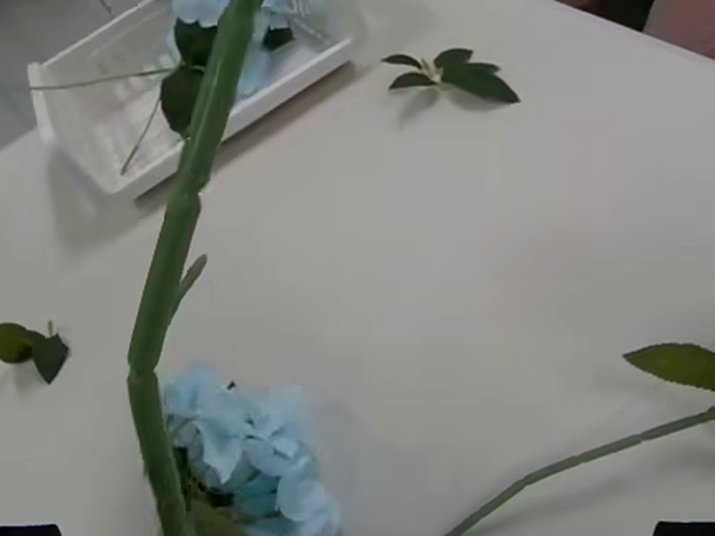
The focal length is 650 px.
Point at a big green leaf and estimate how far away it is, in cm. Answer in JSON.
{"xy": [682, 364], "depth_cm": 32.3}
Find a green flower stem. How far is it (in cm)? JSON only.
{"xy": [656, 435], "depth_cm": 35.8}
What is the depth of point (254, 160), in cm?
71.7
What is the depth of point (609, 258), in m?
0.456
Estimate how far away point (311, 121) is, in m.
0.726
